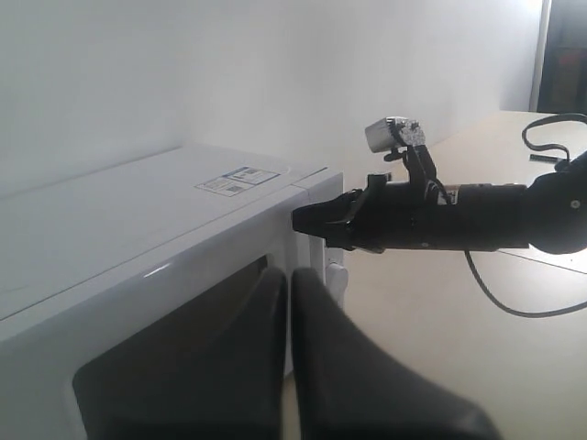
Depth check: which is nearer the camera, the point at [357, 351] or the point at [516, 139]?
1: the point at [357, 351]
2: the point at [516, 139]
1
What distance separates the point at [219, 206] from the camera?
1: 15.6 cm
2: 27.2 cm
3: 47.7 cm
3
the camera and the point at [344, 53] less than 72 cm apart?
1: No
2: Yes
1
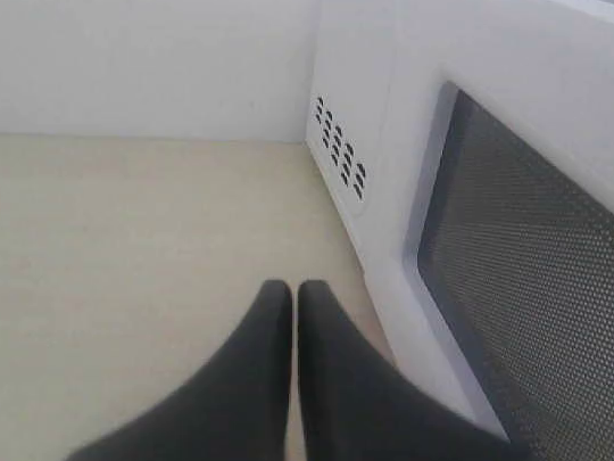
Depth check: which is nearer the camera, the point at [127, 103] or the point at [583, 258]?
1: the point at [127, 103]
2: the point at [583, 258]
2
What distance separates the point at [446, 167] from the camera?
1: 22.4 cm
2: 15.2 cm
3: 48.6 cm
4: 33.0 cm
4
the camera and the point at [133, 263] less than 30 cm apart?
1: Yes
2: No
2
